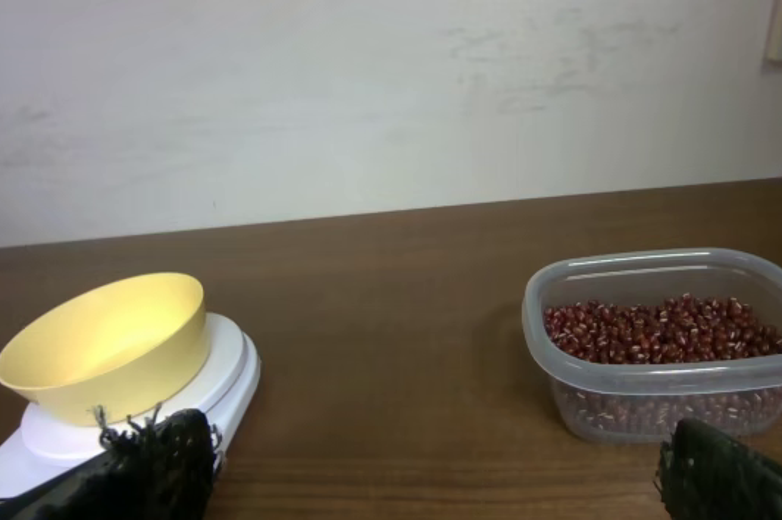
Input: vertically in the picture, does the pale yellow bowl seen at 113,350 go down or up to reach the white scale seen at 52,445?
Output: down
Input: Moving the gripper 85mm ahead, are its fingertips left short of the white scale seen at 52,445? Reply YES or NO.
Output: YES
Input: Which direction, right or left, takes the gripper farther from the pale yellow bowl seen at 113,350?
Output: right
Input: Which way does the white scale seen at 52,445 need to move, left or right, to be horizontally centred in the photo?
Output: right
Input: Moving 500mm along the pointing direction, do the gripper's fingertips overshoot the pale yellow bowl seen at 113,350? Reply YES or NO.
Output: YES
